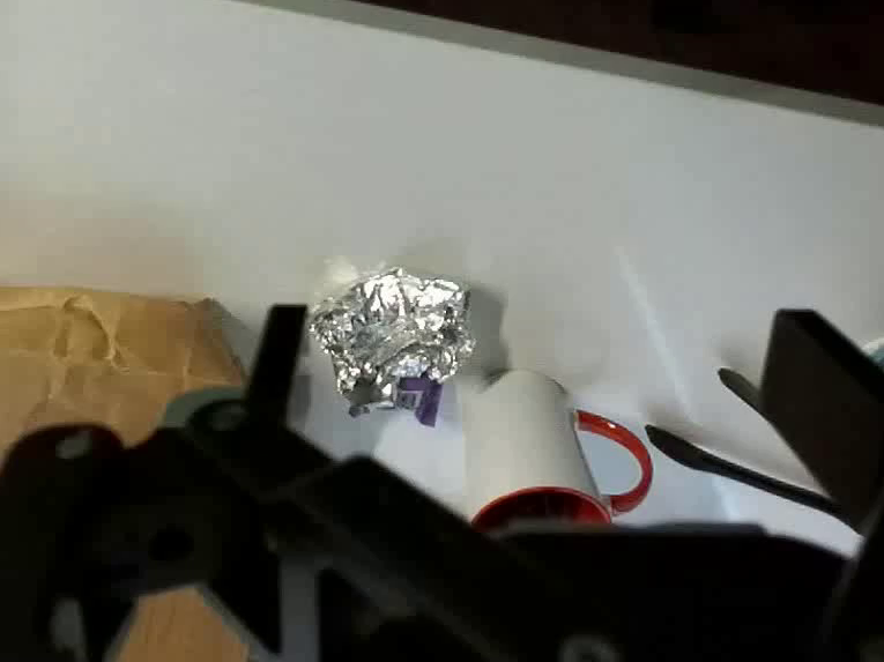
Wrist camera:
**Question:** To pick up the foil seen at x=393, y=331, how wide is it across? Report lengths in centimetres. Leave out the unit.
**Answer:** 9.5

